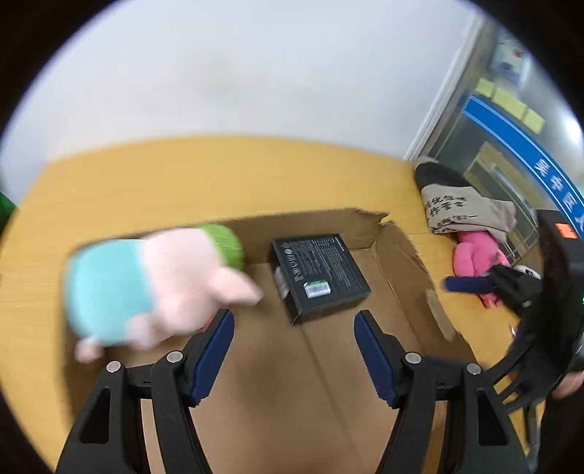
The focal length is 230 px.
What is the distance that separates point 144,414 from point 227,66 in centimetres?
66.8

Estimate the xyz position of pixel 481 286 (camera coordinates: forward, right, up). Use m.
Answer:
(0.157, 0.182, -0.032)

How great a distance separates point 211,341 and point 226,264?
3.95 inches

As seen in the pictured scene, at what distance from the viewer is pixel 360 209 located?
0.304 meters

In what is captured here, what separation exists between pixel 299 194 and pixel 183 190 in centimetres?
21.8

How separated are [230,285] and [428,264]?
40.3 cm

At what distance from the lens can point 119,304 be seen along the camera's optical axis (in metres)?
0.122

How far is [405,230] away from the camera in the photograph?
45.4 cm

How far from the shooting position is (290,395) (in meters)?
0.202

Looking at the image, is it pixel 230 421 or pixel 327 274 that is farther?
pixel 327 274

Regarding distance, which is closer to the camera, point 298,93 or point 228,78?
point 228,78

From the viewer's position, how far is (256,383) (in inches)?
7.94

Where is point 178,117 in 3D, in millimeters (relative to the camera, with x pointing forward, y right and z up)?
(460, -305, 362)

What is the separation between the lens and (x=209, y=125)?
51.5 cm

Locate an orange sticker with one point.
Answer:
(565,230)

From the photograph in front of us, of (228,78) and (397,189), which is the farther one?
(397,189)

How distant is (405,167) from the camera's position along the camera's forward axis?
2.396 feet

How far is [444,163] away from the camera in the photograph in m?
0.736
